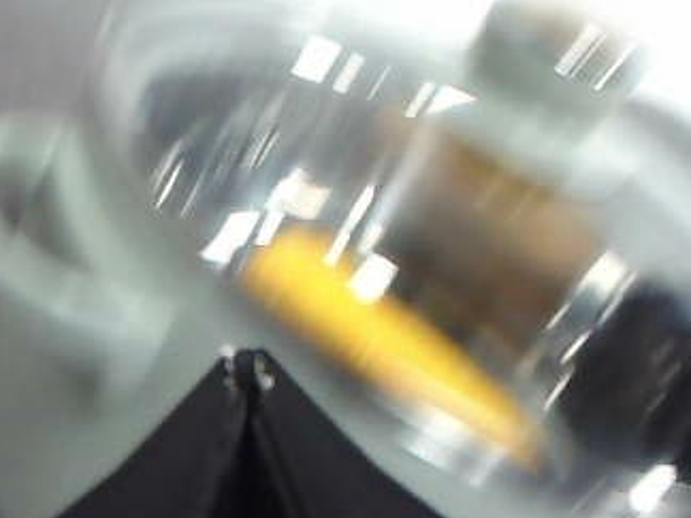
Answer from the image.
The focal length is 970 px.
<question>Which is closest to the pincers, the corn @ (370,325) or the steamer @ (50,293)? Reply in plain English.</question>
<answer>The fingertips lie closer to one of the corn @ (370,325) and the steamer @ (50,293): the steamer.</answer>
